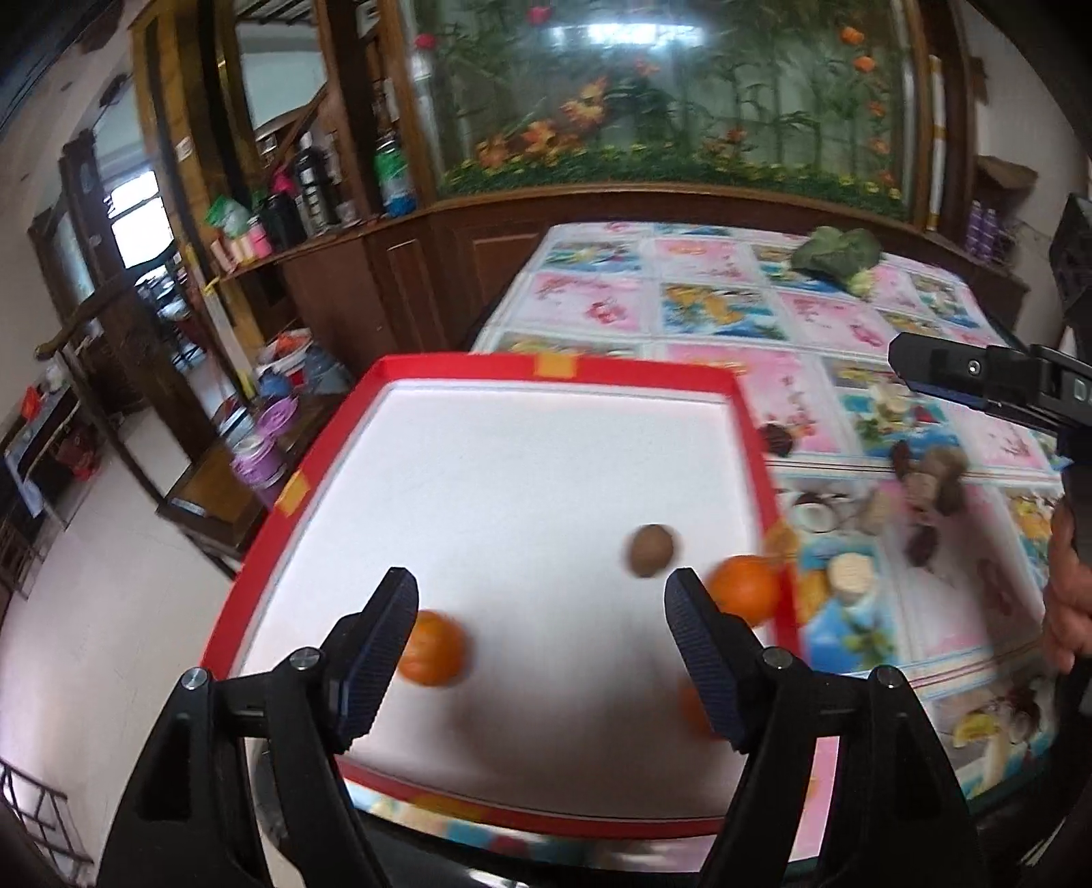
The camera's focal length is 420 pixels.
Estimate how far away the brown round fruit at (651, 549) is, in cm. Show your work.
Real size ~ 2.3 cm
Edges: (651, 524), (651, 576)
Size in the image = 576 - 524 = 52 px
Depth = focal length * real size / size in the image = 420 * 2.3 / 52 = 18.6 cm
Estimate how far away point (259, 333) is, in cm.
158.8
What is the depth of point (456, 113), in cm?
102.7
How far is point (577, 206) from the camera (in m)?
1.13
